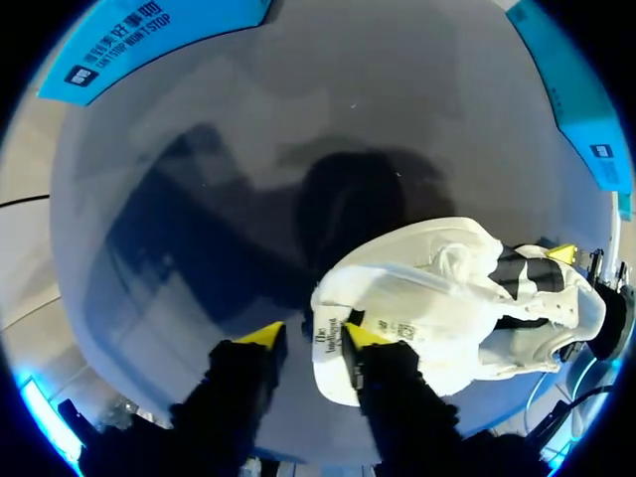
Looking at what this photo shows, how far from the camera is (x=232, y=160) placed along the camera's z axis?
14.0cm

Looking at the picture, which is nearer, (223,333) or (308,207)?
(308,207)

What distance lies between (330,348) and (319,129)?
0.144 m

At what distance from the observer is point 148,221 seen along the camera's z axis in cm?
15.3

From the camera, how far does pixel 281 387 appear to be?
0.585ft

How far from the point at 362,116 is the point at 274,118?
0.210 ft

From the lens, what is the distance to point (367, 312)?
120 mm

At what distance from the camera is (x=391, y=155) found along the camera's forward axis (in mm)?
135

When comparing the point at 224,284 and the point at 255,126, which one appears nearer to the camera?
the point at 255,126

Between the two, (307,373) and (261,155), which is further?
(307,373)

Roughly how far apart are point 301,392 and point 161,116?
0.310m

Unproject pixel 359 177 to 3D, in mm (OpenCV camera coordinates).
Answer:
(30, -46, 139)

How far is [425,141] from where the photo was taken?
131mm

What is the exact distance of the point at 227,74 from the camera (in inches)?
4.92

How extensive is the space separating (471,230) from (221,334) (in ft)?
0.754

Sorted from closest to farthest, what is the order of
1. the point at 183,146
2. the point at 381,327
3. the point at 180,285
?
the point at 381,327 → the point at 183,146 → the point at 180,285

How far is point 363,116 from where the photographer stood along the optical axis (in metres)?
0.130

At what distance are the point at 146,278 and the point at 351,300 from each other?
202 millimetres

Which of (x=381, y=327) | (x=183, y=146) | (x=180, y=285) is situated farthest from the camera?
(x=180, y=285)

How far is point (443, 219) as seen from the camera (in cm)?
13.3

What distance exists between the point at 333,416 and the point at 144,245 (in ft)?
0.920

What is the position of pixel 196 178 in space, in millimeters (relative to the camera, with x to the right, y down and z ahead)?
(-96, -52, 144)

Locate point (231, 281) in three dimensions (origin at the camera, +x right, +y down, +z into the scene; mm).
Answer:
(-68, 31, 158)
